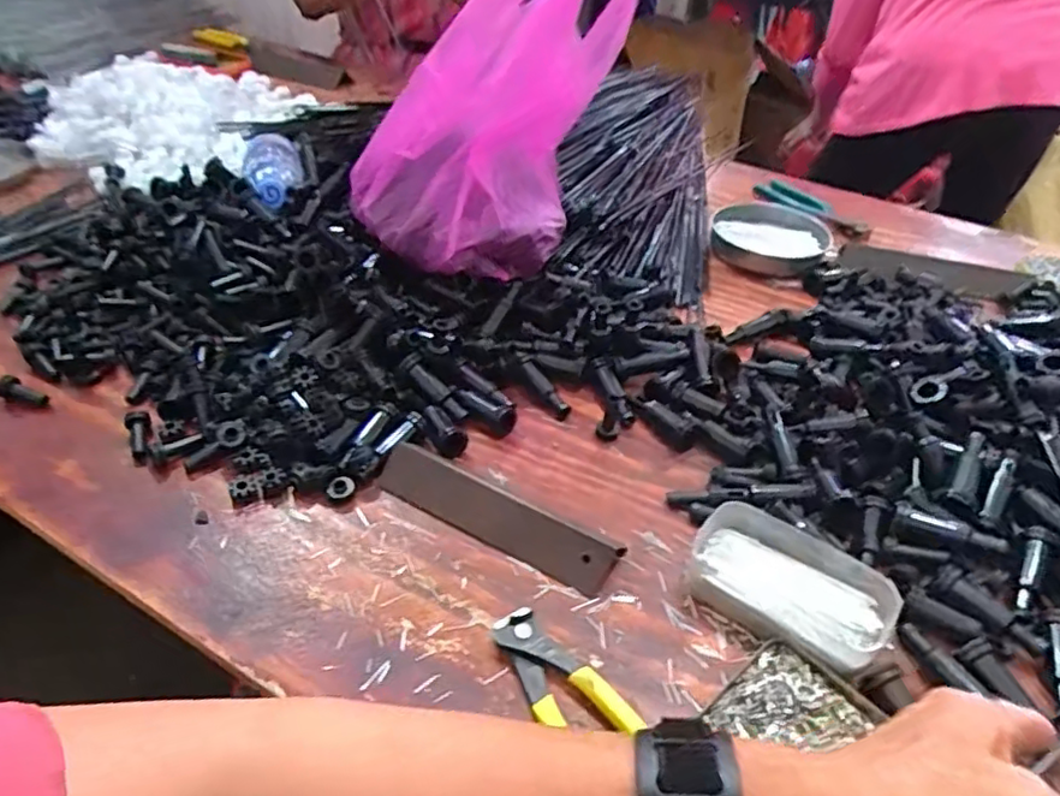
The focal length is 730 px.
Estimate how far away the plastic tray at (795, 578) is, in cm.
46.3
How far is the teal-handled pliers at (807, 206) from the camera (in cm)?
94.8
